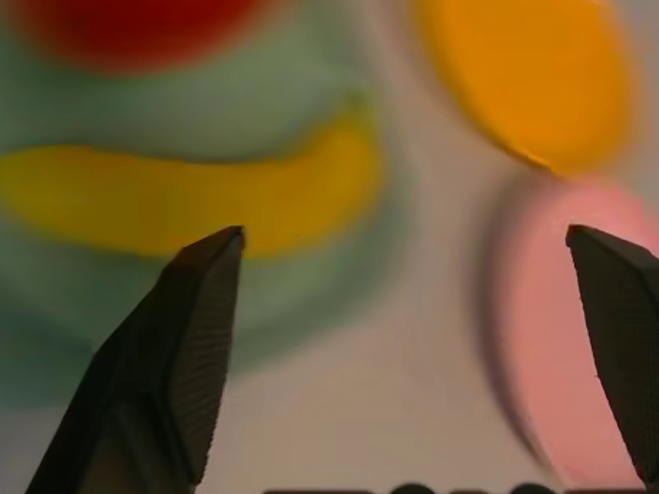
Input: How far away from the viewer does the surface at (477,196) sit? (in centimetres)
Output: ~30.8 centimetres
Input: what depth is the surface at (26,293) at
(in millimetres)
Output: ~201 millimetres
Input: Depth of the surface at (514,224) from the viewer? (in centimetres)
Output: ~31.4 centimetres
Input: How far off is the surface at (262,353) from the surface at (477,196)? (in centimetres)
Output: ~15.1 centimetres
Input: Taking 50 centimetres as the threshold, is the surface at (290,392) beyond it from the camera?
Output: No
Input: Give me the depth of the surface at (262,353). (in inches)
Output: ~9.1 inches
